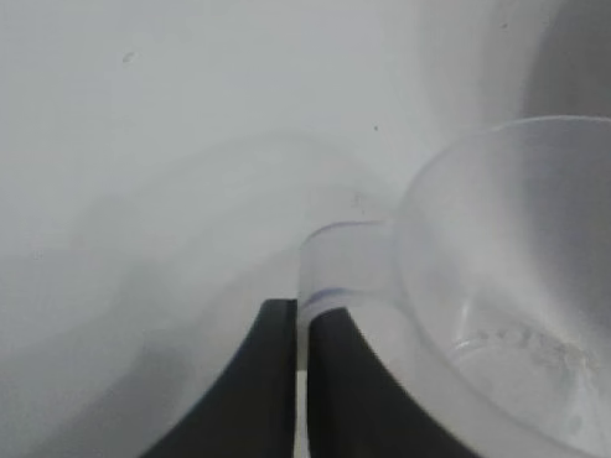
Q: How far away from the viewer does the surface at column 386, row 125 sit?
A: 22.4 centimeters
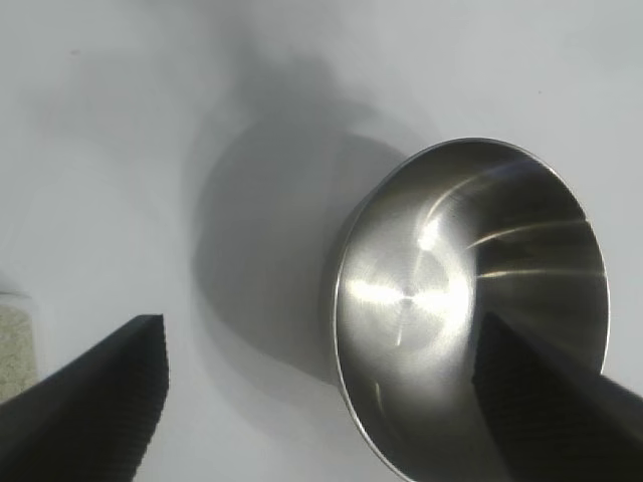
Q: How far away from the viewer does the surface at column 301, row 165 sit?
A: 36.9 centimeters
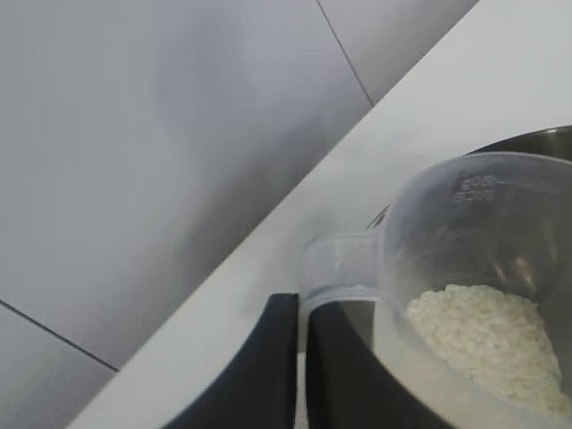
Q: How far away from the viewer does the surface at column 450, row 79 sit?
A: 45.1 centimeters
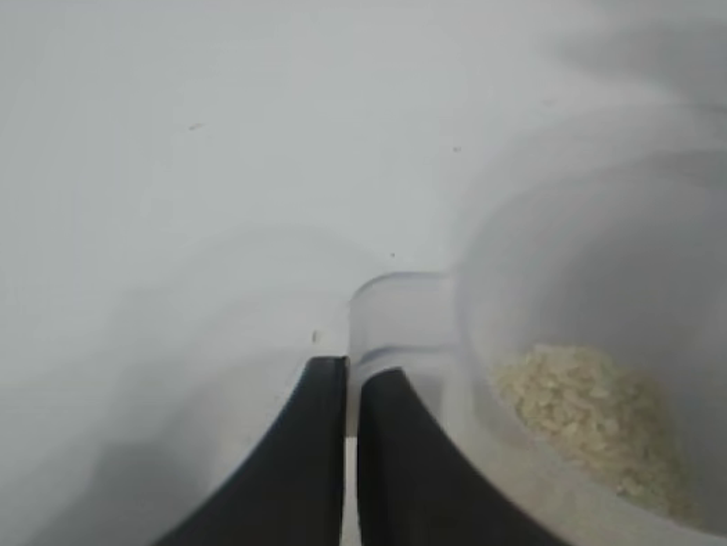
Q: How far away from the viewer does the surface at column 720, row 107 sit?
A: 29.8 centimeters
